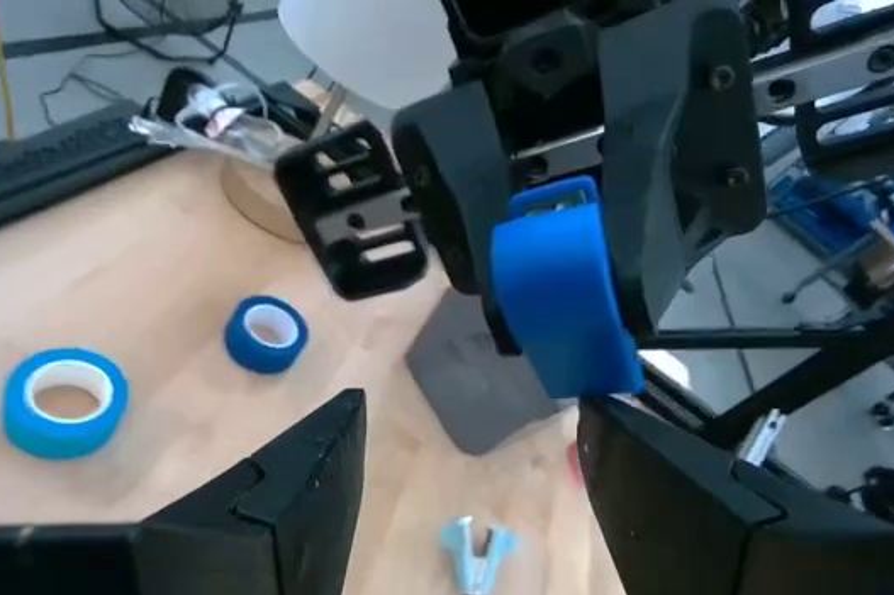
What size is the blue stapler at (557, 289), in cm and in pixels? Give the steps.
Actual size ~ 3.9 cm
Endpoints: (532, 186), (584, 395)
Size in pixels = sqrt((584 - 532)**2 + (395 - 186)**2) = 215 px
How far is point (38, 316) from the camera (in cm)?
36.0
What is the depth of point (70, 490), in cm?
30.5
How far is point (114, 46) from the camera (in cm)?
214.6
